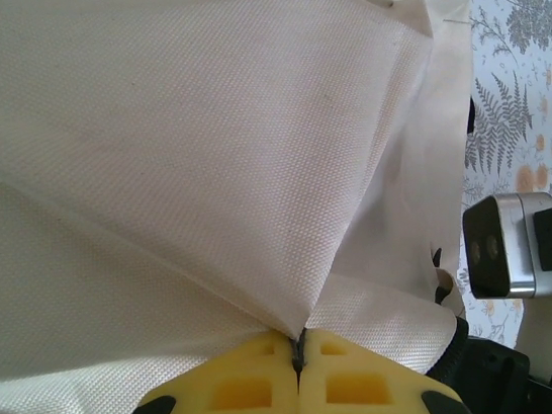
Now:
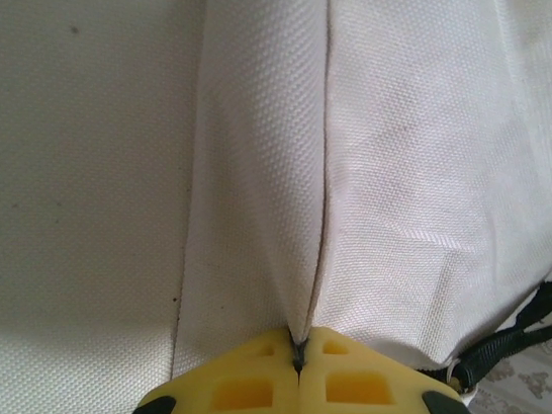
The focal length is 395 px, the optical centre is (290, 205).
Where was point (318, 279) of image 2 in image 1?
moved
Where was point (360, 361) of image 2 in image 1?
on the gripper
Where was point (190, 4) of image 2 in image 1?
out of view
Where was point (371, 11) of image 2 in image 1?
out of view
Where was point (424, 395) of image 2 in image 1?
on the gripper
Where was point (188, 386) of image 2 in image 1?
on the gripper
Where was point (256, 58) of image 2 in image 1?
out of view
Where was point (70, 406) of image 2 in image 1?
out of view
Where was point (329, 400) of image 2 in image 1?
on the gripper
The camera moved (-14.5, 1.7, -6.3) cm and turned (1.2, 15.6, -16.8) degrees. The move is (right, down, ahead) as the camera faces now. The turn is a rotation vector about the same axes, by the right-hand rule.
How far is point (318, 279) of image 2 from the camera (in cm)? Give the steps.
In image 1: it moved, so can't triangulate
Depth ≈ 8.4 cm
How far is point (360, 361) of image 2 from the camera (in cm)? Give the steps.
In image 1: it moves with the camera, so can't triangulate
Depth ≈ 7.4 cm
